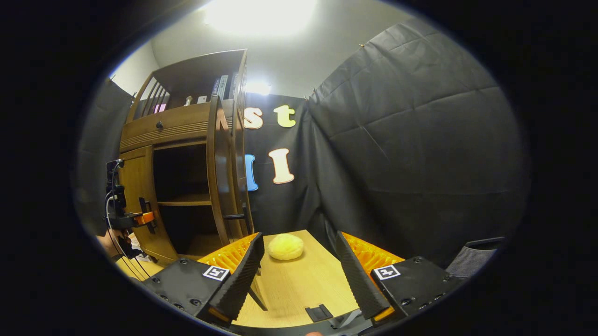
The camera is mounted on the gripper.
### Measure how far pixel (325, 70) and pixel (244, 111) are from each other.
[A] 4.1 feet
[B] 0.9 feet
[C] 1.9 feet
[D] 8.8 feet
[A] 4.1 feet

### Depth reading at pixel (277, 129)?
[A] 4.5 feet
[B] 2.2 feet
[A] 4.5 feet

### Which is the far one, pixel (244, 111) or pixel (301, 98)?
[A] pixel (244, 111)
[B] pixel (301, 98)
[B] pixel (301, 98)

